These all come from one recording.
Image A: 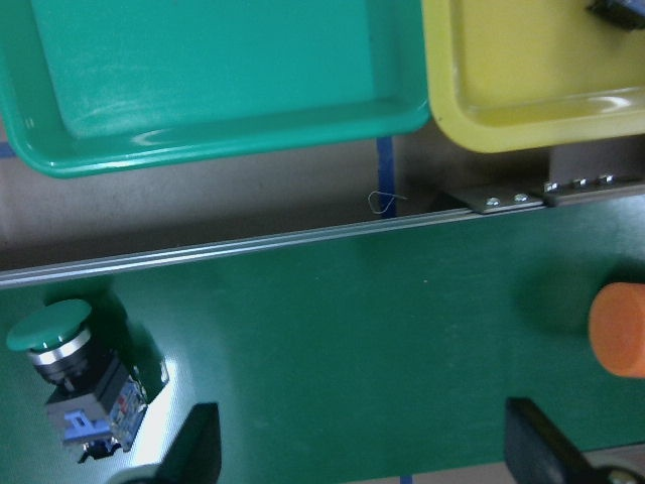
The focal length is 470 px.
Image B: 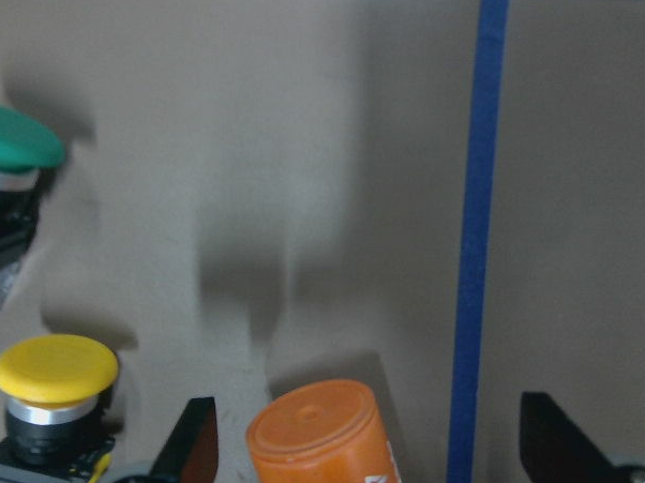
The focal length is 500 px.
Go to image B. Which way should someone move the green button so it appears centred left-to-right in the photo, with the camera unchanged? right
